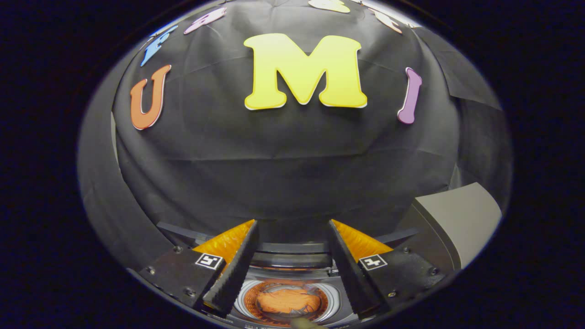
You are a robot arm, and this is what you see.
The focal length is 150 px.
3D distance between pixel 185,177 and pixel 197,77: 43.9 cm.
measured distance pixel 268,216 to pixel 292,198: 15.5 cm.
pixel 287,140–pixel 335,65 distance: 30.9 cm.
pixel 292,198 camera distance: 54.2 cm.
